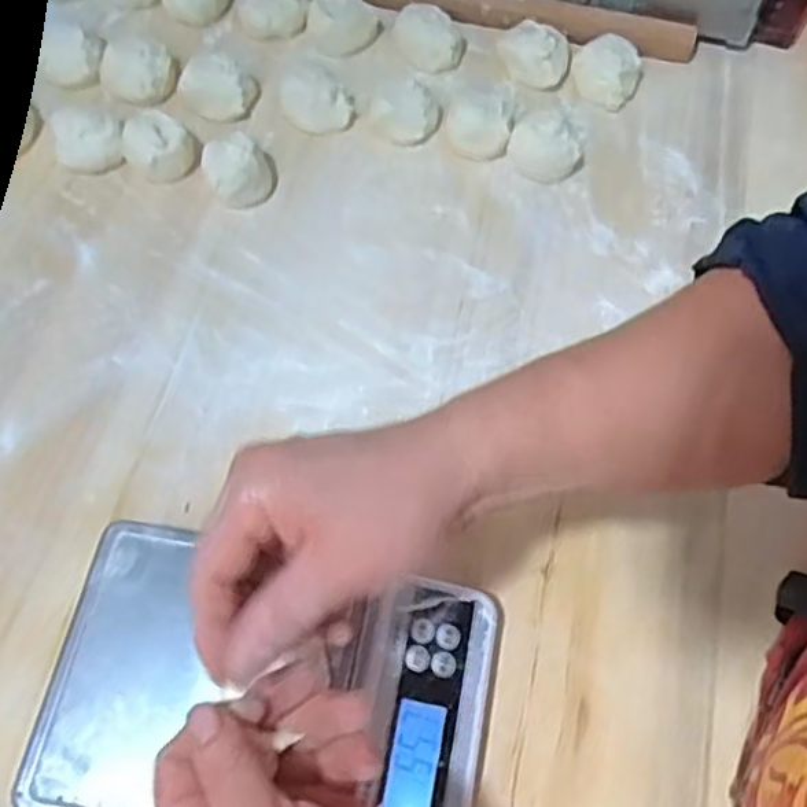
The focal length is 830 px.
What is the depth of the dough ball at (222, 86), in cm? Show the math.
Opposite edges: (186, 63), (248, 113)
Physical size ~ 6.0 cm
Size in the image = sqrt((248 - 186)**2 + (113 - 63)**2) = 80 px
Depth = focal length * physical size / size in the image = 830 * 6.0 / 80 = 62.2 cm
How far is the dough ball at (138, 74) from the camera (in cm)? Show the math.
Opposite edges: (99, 70), (178, 70)
Physical size ~ 5.9 cm
Size in the image = 178 - 99 = 79 px
Depth = focal length * physical size / size in the image = 830 * 5.9 / 79 = 62.0 cm
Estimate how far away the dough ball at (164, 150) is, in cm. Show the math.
Opposite edges: (122, 146), (198, 146)
Physical size ~ 5.4 cm
Size in the image = 198 - 122 = 76 px
Depth = focal length * physical size / size in the image = 830 * 5.4 / 76 = 59.0 cm
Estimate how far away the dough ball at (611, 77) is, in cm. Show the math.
Opposite edges: (609, 33), (609, 111)
Physical size ~ 6.1 cm
Size in the image = 111 - 33 = 78 px
Depth = focal length * physical size / size in the image = 830 * 6.1 / 78 = 64.9 cm
